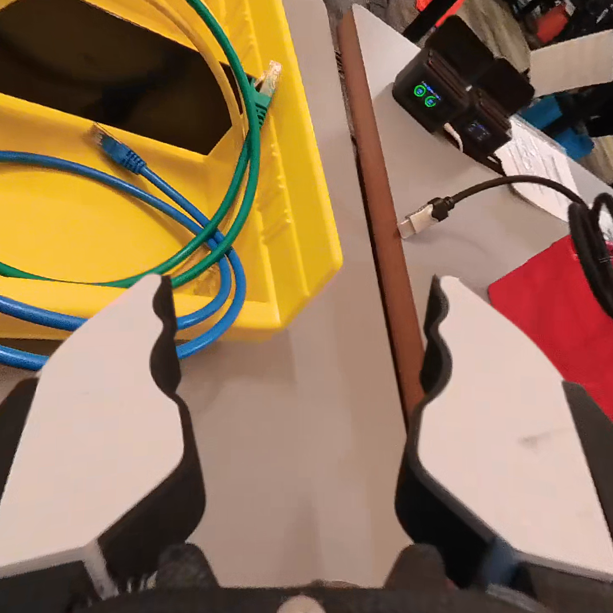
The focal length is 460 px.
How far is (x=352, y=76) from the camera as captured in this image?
535 millimetres

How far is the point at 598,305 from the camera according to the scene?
387 millimetres

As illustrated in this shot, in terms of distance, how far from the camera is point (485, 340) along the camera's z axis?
100 millimetres

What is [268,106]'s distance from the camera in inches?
11.15

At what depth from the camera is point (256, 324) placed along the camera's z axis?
245 mm

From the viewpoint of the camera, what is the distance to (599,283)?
34.4 cm

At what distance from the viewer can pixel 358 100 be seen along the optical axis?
0.517 m

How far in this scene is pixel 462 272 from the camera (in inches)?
18.62
